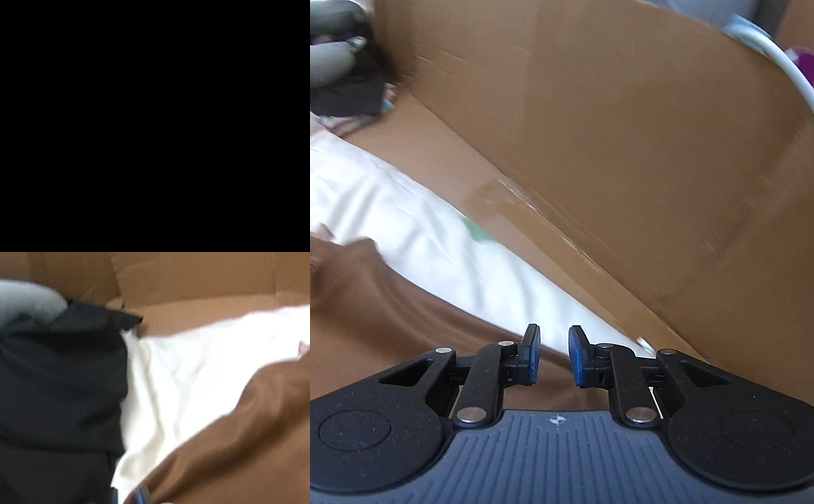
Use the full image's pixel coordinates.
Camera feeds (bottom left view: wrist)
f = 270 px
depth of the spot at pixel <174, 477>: 14.0 cm
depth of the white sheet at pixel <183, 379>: 26.0 cm
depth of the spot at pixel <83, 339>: 22.1 cm
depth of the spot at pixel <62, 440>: 17.6 cm
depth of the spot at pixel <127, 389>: 22.6 cm
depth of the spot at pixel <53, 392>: 19.1 cm
